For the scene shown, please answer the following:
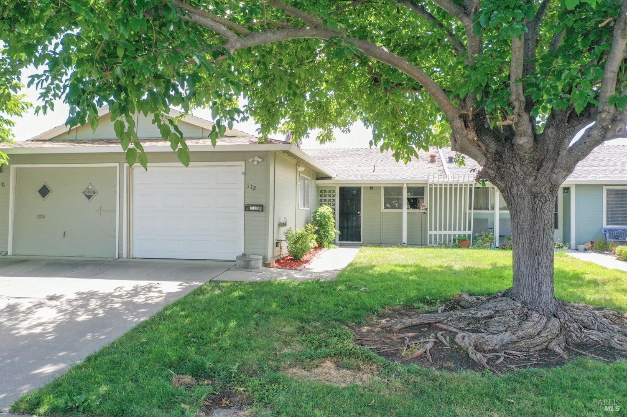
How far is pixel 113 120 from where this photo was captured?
8.84 ft

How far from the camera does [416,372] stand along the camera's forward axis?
3.13m

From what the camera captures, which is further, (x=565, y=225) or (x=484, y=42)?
(x=565, y=225)

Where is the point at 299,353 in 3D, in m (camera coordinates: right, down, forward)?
(-0.13, 1.35, 3.50)

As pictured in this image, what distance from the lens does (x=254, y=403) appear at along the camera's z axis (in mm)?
2674

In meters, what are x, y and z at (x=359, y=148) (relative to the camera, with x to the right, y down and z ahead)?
(2.14, -2.81, 17.59)

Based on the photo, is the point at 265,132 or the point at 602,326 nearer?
the point at 602,326

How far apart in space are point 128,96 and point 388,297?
4107 millimetres

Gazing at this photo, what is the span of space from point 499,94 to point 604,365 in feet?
8.58

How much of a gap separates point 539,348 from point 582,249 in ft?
35.0

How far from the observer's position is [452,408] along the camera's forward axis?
2568mm

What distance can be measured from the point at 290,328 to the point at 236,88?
2.56 m

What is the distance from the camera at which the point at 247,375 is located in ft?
10.1

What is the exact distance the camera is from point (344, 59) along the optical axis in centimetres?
539

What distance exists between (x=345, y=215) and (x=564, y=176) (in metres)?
10.1

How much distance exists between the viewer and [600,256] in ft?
34.3

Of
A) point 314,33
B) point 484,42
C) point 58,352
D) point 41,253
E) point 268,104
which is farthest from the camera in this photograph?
point 41,253

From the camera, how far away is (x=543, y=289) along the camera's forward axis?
4133 mm

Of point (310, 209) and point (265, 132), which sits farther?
point (310, 209)

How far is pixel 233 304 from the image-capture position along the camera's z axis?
498 centimetres

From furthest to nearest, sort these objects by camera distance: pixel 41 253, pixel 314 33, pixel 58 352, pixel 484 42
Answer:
pixel 41 253 → pixel 484 42 → pixel 314 33 → pixel 58 352

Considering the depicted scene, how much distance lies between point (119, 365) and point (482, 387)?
2.96 meters

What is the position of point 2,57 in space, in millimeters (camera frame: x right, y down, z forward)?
(-3810, -1855, 4621)
